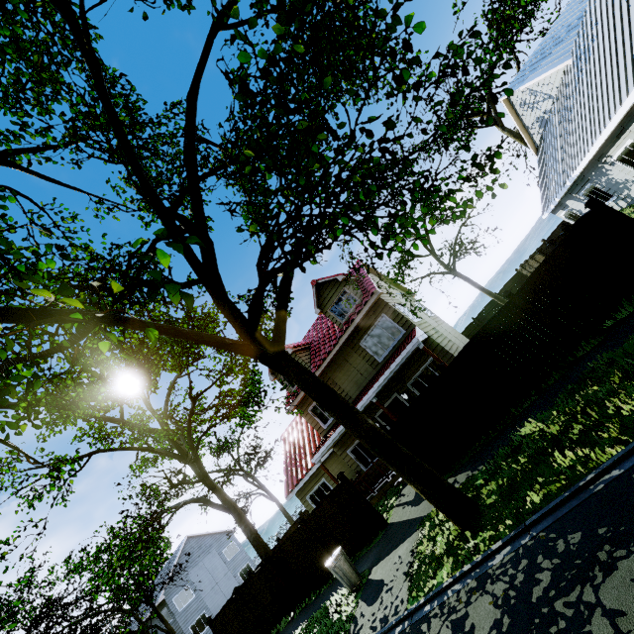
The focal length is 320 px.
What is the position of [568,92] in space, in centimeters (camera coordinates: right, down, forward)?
(1144, -1022, 1445)

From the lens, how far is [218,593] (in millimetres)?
35062

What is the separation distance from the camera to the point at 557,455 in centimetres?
554

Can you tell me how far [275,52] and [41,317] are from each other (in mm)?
4601

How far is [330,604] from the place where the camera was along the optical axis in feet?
31.3

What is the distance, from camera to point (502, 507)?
18.6 ft

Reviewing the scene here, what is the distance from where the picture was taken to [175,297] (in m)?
2.36

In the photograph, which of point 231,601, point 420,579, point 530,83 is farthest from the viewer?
point 530,83

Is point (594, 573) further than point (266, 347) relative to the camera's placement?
No

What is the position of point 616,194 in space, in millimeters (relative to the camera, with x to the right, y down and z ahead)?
(14357, -5861, 15188)

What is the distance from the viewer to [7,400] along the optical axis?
395cm

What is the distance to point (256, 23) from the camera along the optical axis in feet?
10.3

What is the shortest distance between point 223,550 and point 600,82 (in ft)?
166

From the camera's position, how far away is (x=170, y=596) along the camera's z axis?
32.6 metres

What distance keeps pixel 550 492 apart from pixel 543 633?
2.20 meters

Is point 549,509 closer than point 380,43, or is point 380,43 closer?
point 380,43

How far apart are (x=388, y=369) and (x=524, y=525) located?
855 centimetres

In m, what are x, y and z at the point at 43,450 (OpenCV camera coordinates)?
(-10.05, 4.89, 11.63)

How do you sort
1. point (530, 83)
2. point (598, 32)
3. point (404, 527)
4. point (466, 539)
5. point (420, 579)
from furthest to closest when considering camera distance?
1. point (530, 83)
2. point (598, 32)
3. point (404, 527)
4. point (420, 579)
5. point (466, 539)

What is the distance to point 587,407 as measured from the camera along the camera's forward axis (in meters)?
5.61

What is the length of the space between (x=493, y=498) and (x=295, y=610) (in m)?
11.0

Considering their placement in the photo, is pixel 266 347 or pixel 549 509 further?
pixel 266 347

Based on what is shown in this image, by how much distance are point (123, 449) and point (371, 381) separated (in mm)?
15544
